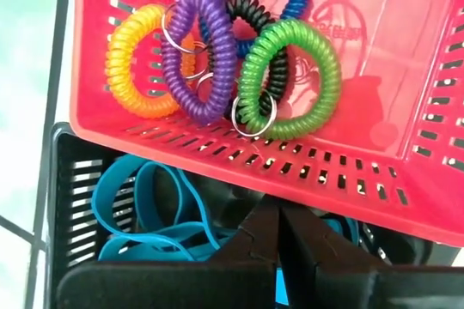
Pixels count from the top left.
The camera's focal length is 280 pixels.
Does the basket near column 408, row 164 lie on the left-hand or right-hand side of the gripper?
My answer: right.

How far does the TCP still need to travel forward to reach the level of the basket near column 408, row 164?
It's 0.029m.

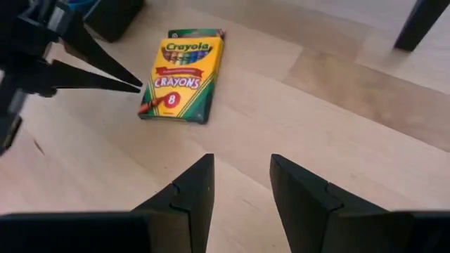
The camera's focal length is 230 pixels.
Does the crayon box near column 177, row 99 lie on the left-hand or right-hand side of the gripper?
My answer: left.

How far does the TCP still need to travel forward to reach the level of the crayon box?
It's 0.126m.

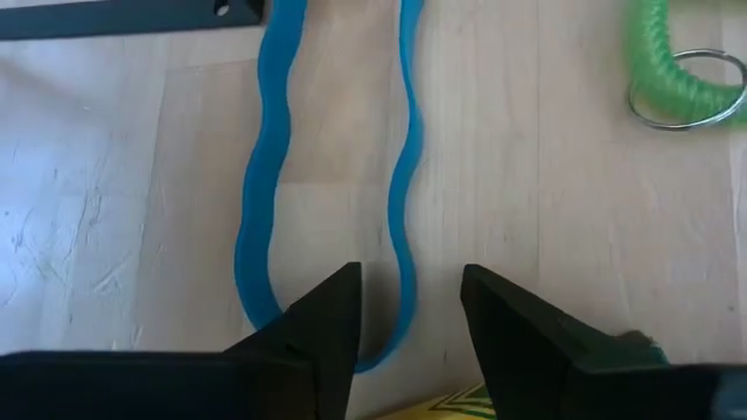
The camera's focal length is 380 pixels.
Does the blue strap near column 281, row 41 lie on the left-hand or right-hand side of the gripper?
My answer: left.

How far does the TCP still need to travel forward to reach the level of the blue strap near column 281, row 41?
It's 0.029m.

